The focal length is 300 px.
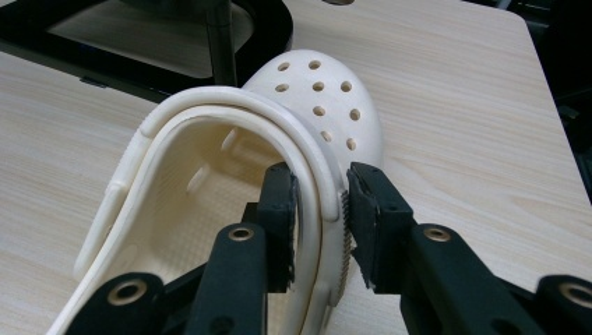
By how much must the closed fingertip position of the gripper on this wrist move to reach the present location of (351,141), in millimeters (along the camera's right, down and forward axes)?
(21, -20, 49)

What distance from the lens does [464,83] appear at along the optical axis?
30.2 cm

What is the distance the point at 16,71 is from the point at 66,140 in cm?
10.3

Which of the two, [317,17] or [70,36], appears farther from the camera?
[317,17]

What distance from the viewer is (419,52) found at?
1.086 feet

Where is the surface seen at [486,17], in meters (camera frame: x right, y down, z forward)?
(0.256, -0.201, 0.403)

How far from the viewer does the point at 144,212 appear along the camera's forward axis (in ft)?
0.442

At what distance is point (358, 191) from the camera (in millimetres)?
89

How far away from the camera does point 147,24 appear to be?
316mm

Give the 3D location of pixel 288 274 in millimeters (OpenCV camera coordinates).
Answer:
(-2, 28, 79)

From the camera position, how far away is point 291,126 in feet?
0.323

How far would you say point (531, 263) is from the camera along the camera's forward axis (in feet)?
0.613

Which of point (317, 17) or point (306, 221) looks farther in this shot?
point (317, 17)

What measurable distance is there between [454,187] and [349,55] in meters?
0.173

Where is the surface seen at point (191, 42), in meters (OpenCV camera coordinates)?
(-0.103, -0.124, 0.301)

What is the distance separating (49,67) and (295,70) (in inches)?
9.11

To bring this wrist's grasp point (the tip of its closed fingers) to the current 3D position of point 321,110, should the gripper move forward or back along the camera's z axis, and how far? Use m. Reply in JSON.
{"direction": "forward", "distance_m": 0.054}

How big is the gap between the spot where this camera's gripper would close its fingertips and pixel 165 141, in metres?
0.063

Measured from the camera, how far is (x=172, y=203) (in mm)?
164

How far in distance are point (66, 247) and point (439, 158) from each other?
0.255m

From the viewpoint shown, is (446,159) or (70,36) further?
(70,36)

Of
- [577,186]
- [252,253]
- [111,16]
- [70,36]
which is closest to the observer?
[252,253]

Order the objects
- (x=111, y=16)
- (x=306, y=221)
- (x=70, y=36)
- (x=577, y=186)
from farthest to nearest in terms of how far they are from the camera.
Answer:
(x=111, y=16)
(x=70, y=36)
(x=577, y=186)
(x=306, y=221)

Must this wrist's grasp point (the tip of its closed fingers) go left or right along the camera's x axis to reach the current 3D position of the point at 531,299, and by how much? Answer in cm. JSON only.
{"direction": "right", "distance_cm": 3.7}

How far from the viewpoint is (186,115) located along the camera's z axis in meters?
0.116

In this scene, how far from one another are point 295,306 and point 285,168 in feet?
0.147

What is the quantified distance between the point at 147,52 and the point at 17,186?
0.158 metres
